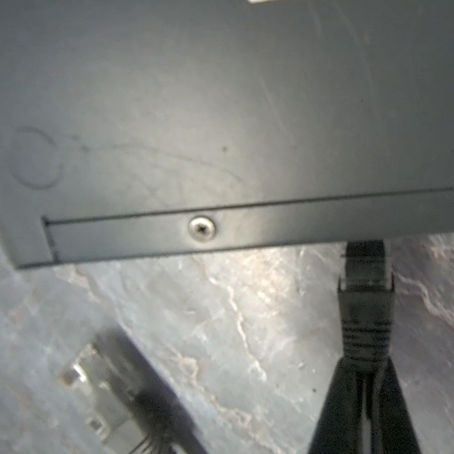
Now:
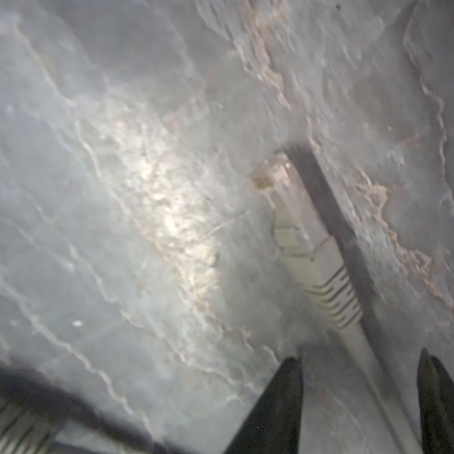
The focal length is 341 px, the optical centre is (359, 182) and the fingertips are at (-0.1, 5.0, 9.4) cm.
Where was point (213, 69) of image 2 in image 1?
[35, 278]
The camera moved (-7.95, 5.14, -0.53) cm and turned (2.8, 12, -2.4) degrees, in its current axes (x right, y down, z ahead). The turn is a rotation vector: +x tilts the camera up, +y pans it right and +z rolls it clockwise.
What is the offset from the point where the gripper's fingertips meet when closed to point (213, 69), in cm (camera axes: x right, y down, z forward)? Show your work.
In image 1: (35, 278)
Lens distortion: small
Corrected for the turn = (35, 278) rotated by (-2.8, -12, 2.4) degrees = (-152, 307)
Parallax in x = -152 − 213 = -365 px
Pixels from centre = -152 − 359 = -511 px
Depth = (focal length × move right − pixels from centre × move ahead) / parallax = (341 × (-7.95) − (-511) × (-0.53)) / (-365) = (-2710.95 − 270.83) / (-365) = -2981.78 / (-365) = 8.2 cm
Right of the camera ≈ -3.5 cm
Down from the camera ≈ -2.5 cm
From the fingertips = (right, down, depth) − fingertips = (-3.5, -2.5, 8.2) − (-0.1, 5.0, 9.4) = (-3.4, -7.5, -1.2) cm
Between the fingers? no
